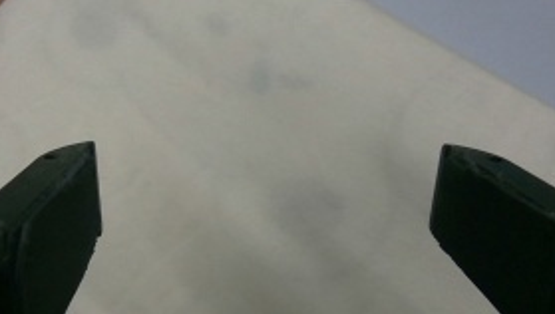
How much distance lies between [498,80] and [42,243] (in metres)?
0.170

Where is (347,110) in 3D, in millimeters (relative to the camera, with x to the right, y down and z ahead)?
(26, -18, 167)

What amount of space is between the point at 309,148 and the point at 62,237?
10.1 cm

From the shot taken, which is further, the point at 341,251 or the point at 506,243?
the point at 341,251

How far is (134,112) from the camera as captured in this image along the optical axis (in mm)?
163

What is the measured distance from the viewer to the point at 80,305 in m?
0.133

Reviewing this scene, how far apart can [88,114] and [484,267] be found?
14.1cm

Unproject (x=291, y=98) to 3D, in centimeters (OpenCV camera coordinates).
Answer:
(0.5, -2.3, 16.8)

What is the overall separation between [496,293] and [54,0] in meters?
0.200

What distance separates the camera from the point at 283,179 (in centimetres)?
15.3

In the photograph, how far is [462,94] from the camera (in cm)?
17.2

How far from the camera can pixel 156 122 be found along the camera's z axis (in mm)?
161

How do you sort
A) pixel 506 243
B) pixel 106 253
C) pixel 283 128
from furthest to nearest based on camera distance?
1. pixel 283 128
2. pixel 106 253
3. pixel 506 243

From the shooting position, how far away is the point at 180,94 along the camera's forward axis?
16.7 cm

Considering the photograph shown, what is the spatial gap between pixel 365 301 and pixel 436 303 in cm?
2.2

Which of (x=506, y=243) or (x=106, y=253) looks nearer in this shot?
(x=506, y=243)

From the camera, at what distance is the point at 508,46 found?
0.182m

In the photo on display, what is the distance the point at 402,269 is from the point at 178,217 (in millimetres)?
75

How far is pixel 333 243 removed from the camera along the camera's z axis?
0.145 metres

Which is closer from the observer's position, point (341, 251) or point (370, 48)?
point (341, 251)

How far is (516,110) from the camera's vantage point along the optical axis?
0.558ft

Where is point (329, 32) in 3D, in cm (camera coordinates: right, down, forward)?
(2.1, -5.2, 18.2)

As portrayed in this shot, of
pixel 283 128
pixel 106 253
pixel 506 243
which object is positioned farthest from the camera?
pixel 283 128
